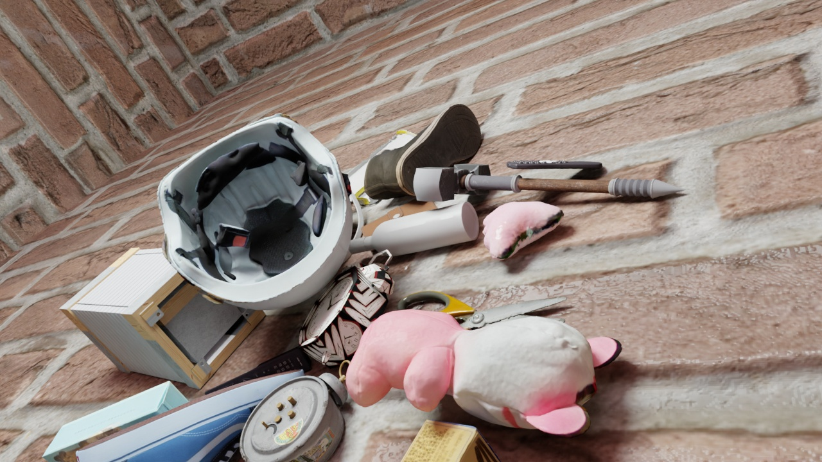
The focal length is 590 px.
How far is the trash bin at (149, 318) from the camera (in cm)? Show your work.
Edges: (104, 270), (217, 370)
Actual span parallel to the image plane ≈ 22.8 cm
Span in the image = √((217 − 104)² + (370 − 270)²) = 151 px
Distance = focal length × actual span / span in the image = 590 × 22.8 / 151 = 89.1 cm
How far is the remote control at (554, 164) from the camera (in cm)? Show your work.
Edges: (506, 164), (602, 164)
Actual span parallel to the image plane ≈ 12.5 cm
Span in the image = 602 − 506 = 96 px
Distance = focal length × actual span / span in the image = 590 × 12.5 / 96 = 76.8 cm
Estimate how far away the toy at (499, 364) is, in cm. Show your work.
Edges: (357, 347), (595, 382)
Actual span parallel to the image plane ≈ 20.5 cm
Span in the image = √((595 − 357)² + (382 − 347)²) = 241 px
Distance = focal length × actual span / span in the image = 590 × 20.5 / 241 = 50.2 cm
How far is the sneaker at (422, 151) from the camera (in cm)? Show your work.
Edges: (366, 193), (477, 122)
Actual span parallel to the image plane ≈ 22.5 cm
Span in the image = √((477 − 366)² + (193 − 122)²) = 132 px
Distance = focal length × actual span / span in the image = 590 × 22.5 / 132 = 100.6 cm
